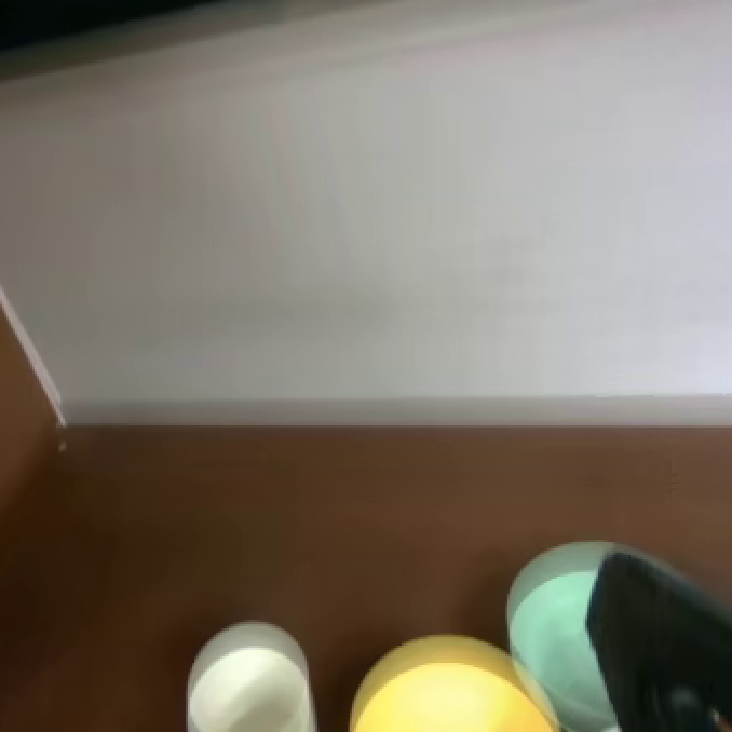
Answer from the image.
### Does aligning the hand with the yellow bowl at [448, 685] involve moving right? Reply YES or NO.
YES

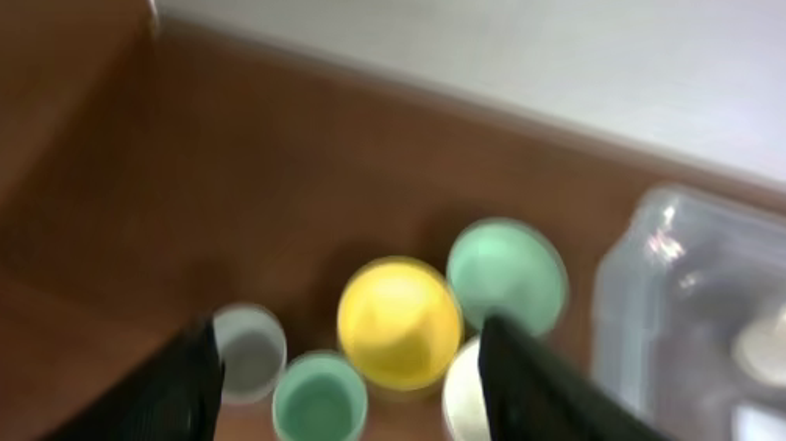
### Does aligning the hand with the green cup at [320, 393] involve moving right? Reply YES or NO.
NO

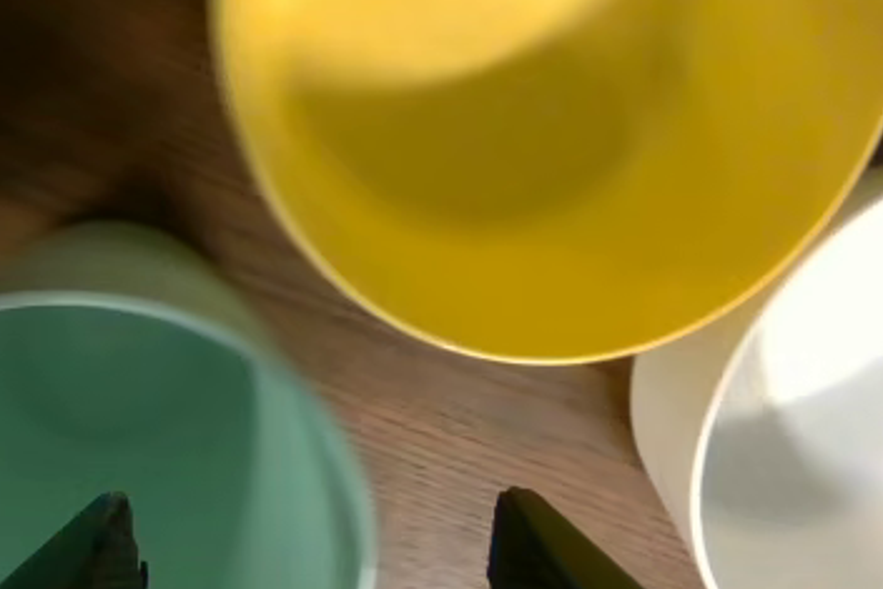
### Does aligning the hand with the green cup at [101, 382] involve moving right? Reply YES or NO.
NO

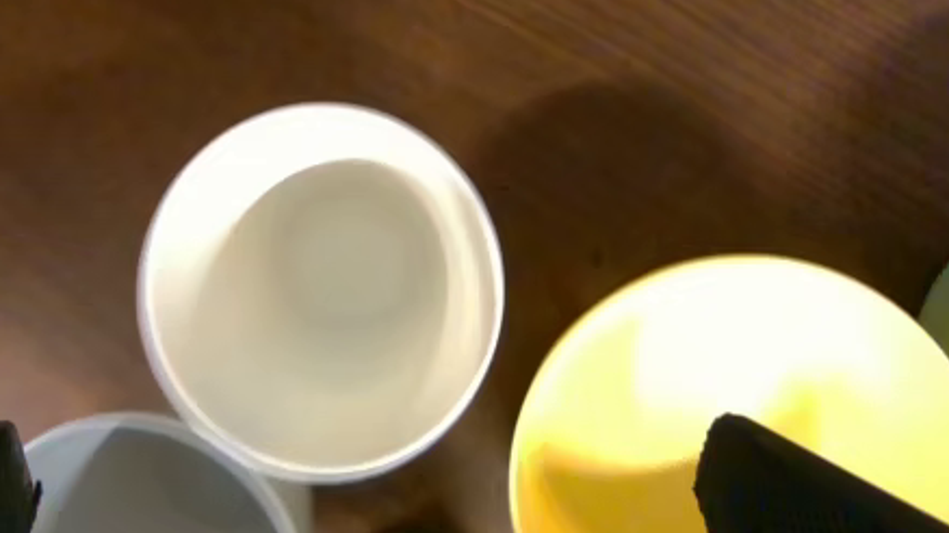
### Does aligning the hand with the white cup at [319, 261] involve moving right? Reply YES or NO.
NO

